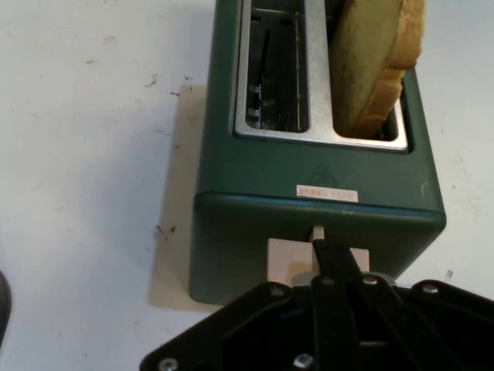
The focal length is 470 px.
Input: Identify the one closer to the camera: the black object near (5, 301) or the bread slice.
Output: the bread slice
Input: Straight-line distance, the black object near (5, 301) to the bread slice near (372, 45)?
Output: 300 mm
